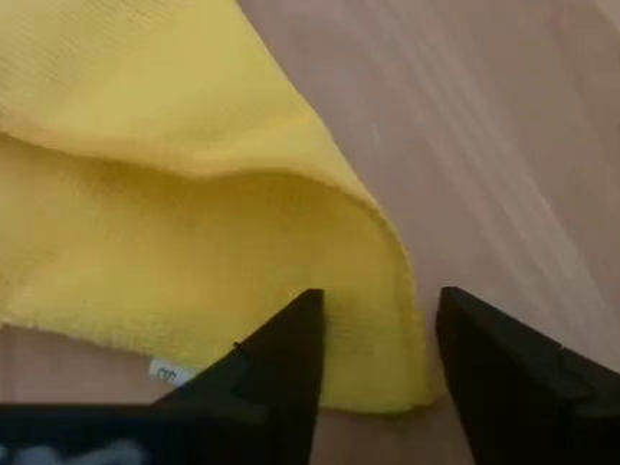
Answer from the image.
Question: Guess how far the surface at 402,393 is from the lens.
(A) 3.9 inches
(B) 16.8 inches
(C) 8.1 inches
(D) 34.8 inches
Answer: A

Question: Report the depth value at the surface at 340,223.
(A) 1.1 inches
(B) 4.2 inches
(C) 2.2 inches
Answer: B

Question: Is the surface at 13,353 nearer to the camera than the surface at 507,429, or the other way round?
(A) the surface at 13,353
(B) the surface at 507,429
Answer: B

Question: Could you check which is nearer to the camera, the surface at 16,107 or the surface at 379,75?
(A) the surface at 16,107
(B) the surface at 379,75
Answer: A

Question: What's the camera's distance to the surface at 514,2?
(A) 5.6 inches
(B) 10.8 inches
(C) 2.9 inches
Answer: A

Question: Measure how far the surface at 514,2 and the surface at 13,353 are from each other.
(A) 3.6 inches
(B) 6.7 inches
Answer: B

